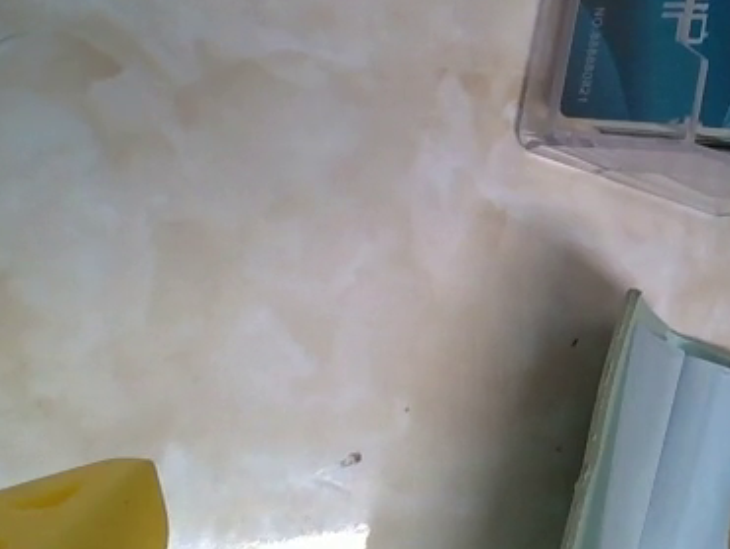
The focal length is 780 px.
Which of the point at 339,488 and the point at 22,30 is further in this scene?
the point at 339,488

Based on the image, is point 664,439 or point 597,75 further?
point 664,439

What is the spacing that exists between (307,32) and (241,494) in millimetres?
108

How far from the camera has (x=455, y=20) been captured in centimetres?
19.9

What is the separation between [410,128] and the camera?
196 mm

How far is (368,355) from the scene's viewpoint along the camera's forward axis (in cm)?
19.7

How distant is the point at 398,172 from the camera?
196mm

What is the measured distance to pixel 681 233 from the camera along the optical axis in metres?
0.249

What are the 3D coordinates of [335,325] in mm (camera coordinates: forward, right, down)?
(192, -7, 12)

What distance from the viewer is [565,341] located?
0.749ft

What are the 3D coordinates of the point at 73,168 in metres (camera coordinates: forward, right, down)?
(0.160, -0.058, -0.022)

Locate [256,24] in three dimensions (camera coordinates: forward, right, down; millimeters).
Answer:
(174, -24, -56)

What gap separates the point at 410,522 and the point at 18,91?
13.9 cm

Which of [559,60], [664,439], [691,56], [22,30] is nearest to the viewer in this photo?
[22,30]

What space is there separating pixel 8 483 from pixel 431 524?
4.10 inches

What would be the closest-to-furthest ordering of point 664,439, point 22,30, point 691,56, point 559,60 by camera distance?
point 22,30 → point 691,56 → point 559,60 → point 664,439

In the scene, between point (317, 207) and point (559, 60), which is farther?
point (559, 60)

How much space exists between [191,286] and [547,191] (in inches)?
4.11

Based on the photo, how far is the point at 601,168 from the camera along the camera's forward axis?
22.7cm

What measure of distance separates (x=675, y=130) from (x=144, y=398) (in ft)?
0.459

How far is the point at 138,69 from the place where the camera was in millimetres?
164

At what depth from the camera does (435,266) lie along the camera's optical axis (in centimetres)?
20.4

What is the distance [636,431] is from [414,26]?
12.9 centimetres
